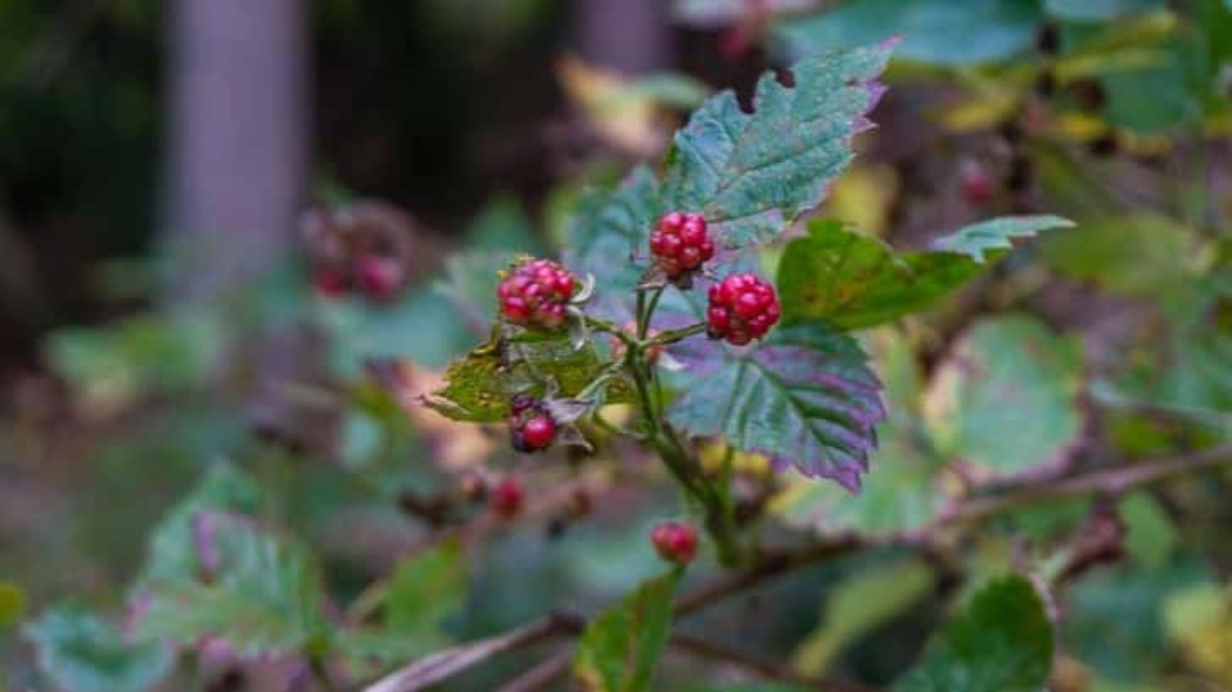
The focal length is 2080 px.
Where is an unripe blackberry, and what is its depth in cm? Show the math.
Pixel: (537, 293)
Edges: (501, 305), (576, 281)
Size in pixels = sqrt((576 - 501)^2 + (305 - 281)^2) = 79 px
Physical size: about 1.2 cm
Distance from the camera = focal length * physical size / size in pixels = 2080 * 1.2 / 79 = 31.6 cm
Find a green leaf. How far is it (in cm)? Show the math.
Pixel: (884, 274)
Edges: (782, 291), (1067, 224)
Size in pixels = sqrt((1067 - 782)^2 + (291 - 224)^2) = 293 px
Physical size: about 5.1 cm
Distance from the camera = focal length * physical size / size in pixels = 2080 * 5.1 / 293 = 36.2 cm
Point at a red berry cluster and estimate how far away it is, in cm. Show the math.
Pixel: (363, 278)
Edges: (313, 281), (405, 274)
Size in pixels = sqrt((405 - 313)^2 + (281 - 274)^2) = 92 px
Physical size: about 2.5 cm
Distance from the camera = focal length * physical size / size in pixels = 2080 * 2.5 / 92 = 56.5 cm
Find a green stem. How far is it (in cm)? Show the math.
Pixel: (674, 442)
Edges: (637, 296), (728, 564)
Size in pixels = sqrt((728 - 637)^2 + (564 - 296)^2) = 283 px
Physical size: about 4.9 cm
Distance from the camera = focal length * physical size / size in pixels = 2080 * 4.9 / 283 = 36.0 cm
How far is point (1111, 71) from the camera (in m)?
0.510
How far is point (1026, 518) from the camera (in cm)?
48.2
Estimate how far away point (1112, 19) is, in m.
0.476
